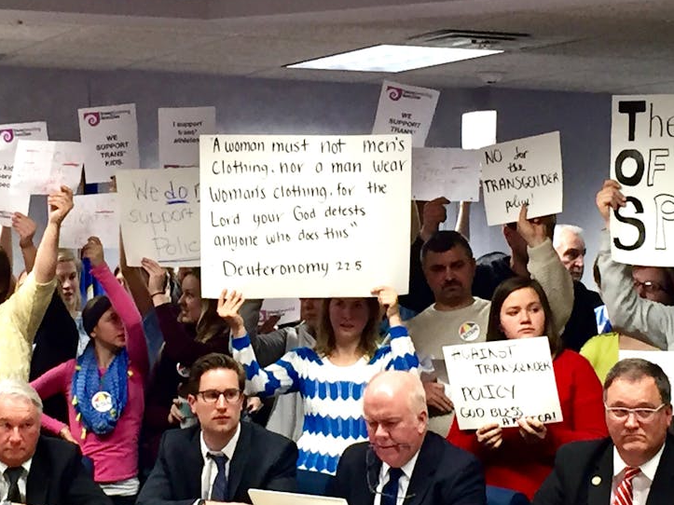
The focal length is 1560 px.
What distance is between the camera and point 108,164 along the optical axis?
614 cm

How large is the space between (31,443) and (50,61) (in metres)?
4.86

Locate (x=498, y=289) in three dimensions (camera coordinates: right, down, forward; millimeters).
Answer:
(459, 105, 4469)

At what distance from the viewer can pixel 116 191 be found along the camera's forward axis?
5.75 m

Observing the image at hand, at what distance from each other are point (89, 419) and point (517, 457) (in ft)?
4.97

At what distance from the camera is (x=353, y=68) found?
29.0 feet

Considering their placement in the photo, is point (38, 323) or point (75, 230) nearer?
point (38, 323)

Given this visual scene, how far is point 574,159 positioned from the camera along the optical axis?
9947 millimetres

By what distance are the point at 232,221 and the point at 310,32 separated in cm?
257

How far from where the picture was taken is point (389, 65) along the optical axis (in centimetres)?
876

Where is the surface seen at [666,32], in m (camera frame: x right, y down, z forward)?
(1.51, -1.01, 7.23)

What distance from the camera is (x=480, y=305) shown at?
16.7ft

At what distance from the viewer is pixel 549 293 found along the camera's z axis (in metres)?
4.95

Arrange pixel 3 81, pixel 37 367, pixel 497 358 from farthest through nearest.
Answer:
pixel 3 81 → pixel 37 367 → pixel 497 358

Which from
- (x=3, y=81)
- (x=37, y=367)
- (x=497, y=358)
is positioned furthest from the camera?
(x=3, y=81)

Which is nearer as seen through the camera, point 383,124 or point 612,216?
point 612,216

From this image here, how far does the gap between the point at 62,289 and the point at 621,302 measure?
2.59 m

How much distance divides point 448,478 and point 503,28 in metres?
3.77

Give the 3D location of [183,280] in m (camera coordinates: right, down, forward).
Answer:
(-0.57, 0.10, 5.73)

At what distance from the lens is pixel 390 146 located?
487 cm

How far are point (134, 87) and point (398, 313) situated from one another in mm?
4709

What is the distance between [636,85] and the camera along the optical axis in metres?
9.43

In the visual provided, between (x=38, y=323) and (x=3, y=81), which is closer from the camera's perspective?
(x=38, y=323)
